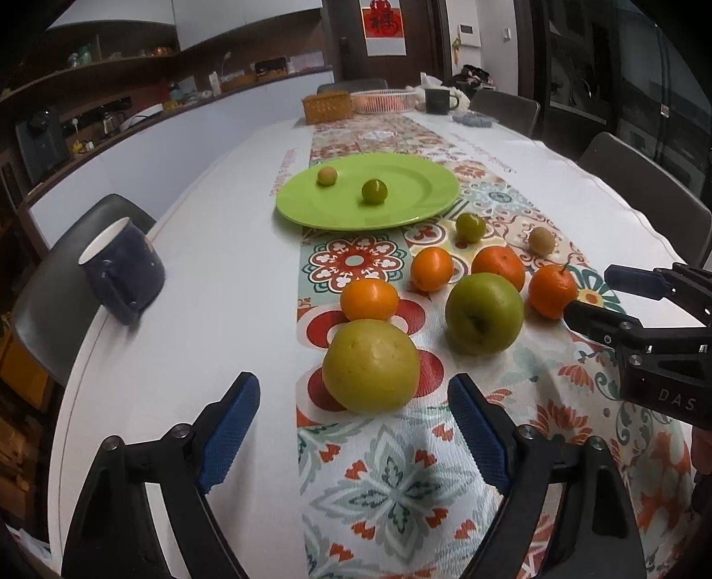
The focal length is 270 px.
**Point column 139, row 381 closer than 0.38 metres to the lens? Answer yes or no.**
yes

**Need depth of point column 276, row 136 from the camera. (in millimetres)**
It's about 710 millimetres away.

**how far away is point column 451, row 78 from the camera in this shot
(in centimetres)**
Estimated at 157.0 centimetres.

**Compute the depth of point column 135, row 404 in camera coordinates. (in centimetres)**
That's 16.0 centimetres.

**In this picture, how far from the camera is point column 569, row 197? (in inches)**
Looks like 11.7 inches.

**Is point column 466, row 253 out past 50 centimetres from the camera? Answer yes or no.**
no

